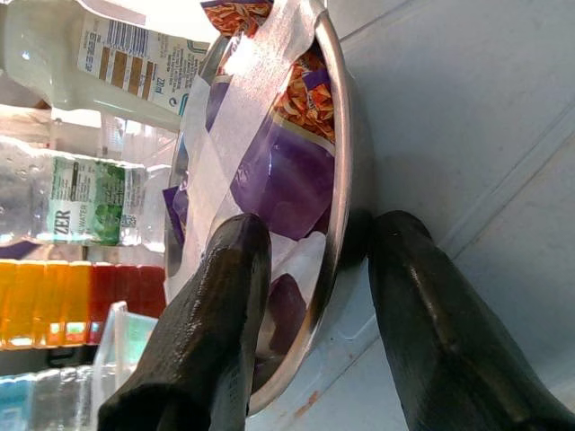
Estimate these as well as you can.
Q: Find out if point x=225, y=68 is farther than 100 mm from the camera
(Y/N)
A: Y.
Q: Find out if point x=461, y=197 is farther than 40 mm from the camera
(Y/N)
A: Y.
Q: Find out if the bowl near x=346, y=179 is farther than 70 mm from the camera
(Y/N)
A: Y.
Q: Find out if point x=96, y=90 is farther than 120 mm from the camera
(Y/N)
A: Y.
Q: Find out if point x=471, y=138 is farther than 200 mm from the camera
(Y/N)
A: N.
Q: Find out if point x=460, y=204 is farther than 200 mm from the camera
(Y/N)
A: N.
